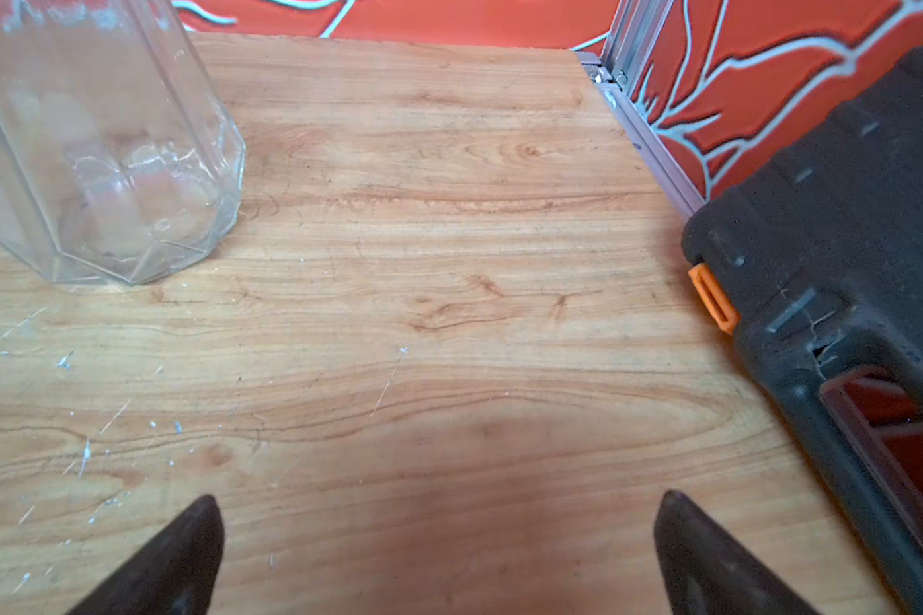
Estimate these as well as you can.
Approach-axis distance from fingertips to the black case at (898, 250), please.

0.088 metres

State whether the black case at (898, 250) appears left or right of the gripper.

right

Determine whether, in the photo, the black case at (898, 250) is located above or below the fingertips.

above

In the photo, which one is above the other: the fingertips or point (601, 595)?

the fingertips

